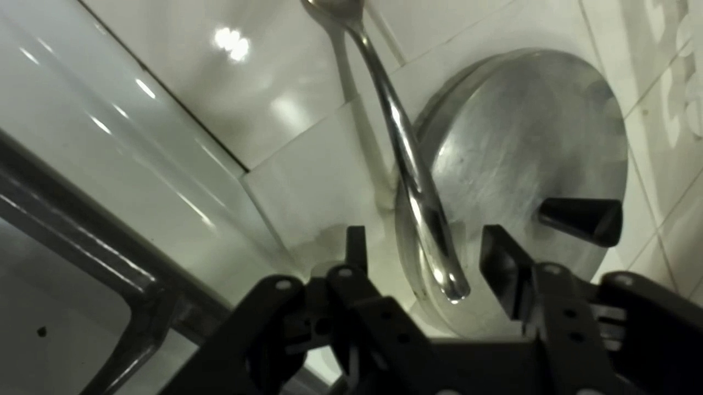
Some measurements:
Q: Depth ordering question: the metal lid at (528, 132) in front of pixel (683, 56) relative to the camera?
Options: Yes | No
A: Yes
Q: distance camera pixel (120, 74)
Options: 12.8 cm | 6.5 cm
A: 12.8 cm
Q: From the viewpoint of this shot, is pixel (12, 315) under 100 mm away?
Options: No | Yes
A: No
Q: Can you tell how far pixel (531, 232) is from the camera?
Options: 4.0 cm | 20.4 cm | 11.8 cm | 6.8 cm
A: 20.4 cm
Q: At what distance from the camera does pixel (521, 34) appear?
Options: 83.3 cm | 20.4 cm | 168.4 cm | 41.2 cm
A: 20.4 cm
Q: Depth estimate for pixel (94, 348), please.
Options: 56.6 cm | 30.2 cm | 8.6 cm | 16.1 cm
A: 16.1 cm
